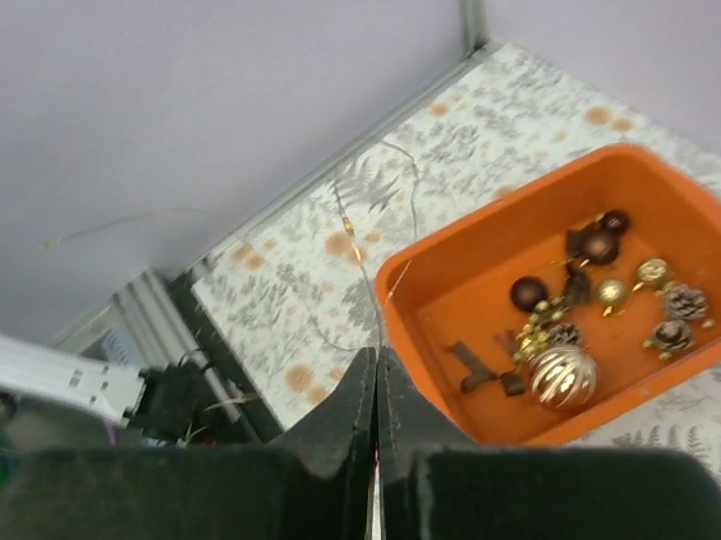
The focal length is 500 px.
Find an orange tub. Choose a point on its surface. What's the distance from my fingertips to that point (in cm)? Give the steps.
Where the fingertips would meet: pixel (374, 361), depth ≈ 14.9 cm
Orange tub: pixel (450, 294), depth ≈ 68.8 cm
Ahead = object depth - fingertip depth = 68.8 - 14.9 = 53.9 cm
Right of the fingertips ≈ 9.7 cm
Down from the fingertips ≈ -2.2 cm
Total distance = sqrt(ahead^2 + right^2 + down^2) = sqrt(53.9^2 + 9.7^2 + (-2.2)^2) = 54.8 cm
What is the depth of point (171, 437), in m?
0.579
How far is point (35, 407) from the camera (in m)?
0.783
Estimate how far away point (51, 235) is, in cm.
71.2
